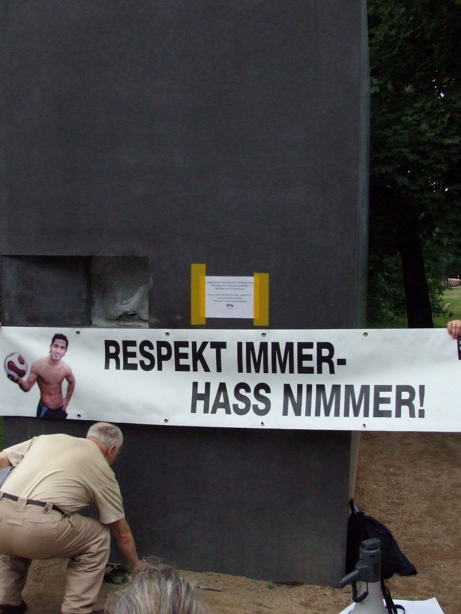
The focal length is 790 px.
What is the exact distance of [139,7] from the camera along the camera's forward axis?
538 centimetres

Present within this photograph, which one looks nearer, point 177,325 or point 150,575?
point 150,575

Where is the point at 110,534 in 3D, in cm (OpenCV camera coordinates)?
(-78, 147, 505)

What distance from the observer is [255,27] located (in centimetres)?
525

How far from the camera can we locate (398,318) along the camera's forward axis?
3026cm

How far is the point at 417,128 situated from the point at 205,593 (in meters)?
7.58

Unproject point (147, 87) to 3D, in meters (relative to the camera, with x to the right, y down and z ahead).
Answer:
(-0.57, -1.49, 5.37)

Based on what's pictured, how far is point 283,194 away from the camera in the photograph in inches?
207

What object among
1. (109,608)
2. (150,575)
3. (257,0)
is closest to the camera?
(150,575)

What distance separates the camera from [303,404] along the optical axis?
17.0 ft

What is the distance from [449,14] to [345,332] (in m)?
7.30

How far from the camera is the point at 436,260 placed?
16.8m

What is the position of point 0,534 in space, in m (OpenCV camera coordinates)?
(-1.29, 1.28, 4.36)

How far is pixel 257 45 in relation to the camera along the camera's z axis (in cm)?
525

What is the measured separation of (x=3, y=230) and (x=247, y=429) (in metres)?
2.24

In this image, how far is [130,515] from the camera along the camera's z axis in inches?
218

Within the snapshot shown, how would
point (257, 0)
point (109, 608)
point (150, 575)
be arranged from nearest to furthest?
point (150, 575)
point (109, 608)
point (257, 0)

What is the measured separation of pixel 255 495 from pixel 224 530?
13.4 inches

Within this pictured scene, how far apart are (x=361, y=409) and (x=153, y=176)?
2088 mm

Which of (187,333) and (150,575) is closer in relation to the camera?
(150,575)

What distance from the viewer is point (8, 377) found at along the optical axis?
18.3 ft

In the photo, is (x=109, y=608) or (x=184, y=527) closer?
(x=109, y=608)

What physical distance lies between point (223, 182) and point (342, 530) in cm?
245
